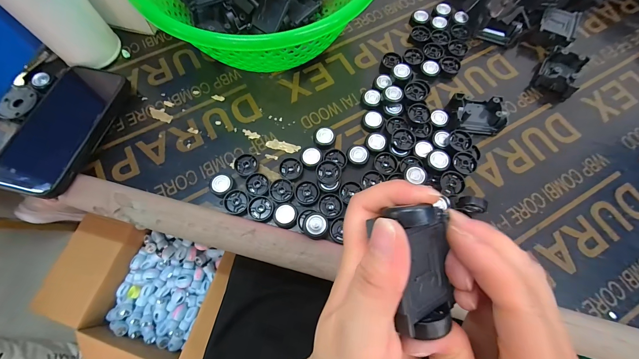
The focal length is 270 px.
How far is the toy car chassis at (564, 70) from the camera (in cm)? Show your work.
Endpoints: (584, 56), (559, 101)
Real span ≈ 6.1 cm
Apparent span = √((584 − 559)² + (101 − 56)²) = 51 px
Depth = focal length × real span ÷ apparent span = 270 × 6.1 ÷ 51 = 32.3 cm
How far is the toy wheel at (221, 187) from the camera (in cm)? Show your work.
Endpoints: (211, 192), (230, 176)
Real span ≈ 2.5 cm
Apparent span = √((230 − 211)² + (192 − 176)²) = 25 px
Depth = focal length × real span ÷ apparent span = 270 × 2.5 ÷ 25 = 27.0 cm
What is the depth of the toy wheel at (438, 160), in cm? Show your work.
Endpoints: (426, 159), (451, 159)
Real span ≈ 2.5 cm
Apparent span = 451 − 426 = 25 px
Depth = focal length × real span ÷ apparent span = 270 × 2.5 ÷ 25 = 27.0 cm
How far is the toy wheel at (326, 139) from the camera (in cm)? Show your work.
Endpoints: (313, 137), (336, 137)
Real span ≈ 2.4 cm
Apparent span = 336 − 313 = 23 px
Depth = focal length × real span ÷ apparent span = 270 × 2.4 ÷ 23 = 28.2 cm
